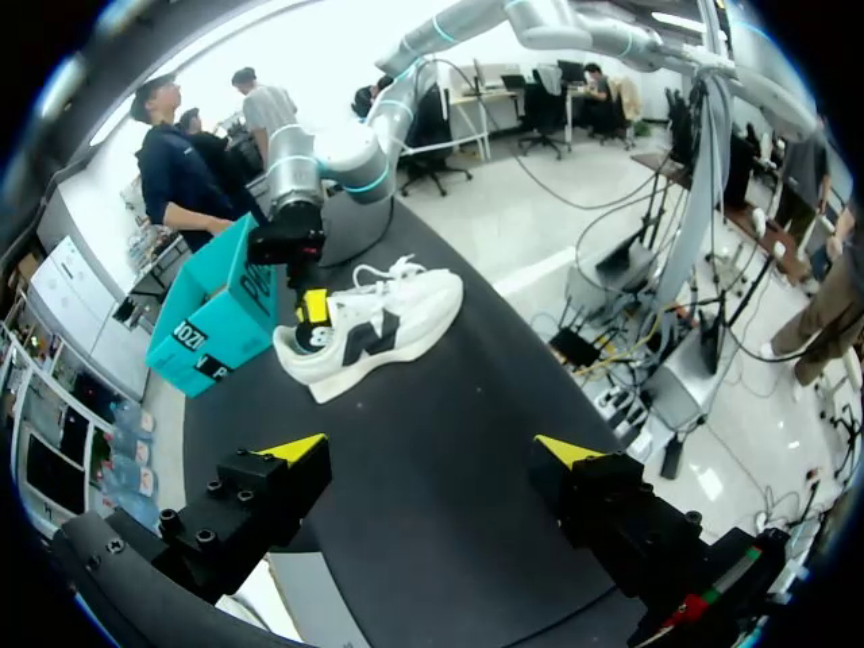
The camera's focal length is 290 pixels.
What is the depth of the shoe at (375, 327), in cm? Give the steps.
True span: about 12.4 cm
Opposite edges: (347, 290), (400, 361)
Apparent span = sqrt((400 - 347)^2 + (361 - 290)^2) = 89 px
Distance = focal length * true span / apparent span = 290 * 12.4 / 89 = 40.4 cm
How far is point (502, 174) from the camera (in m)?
2.40
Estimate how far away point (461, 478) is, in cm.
29.7
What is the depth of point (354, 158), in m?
0.37
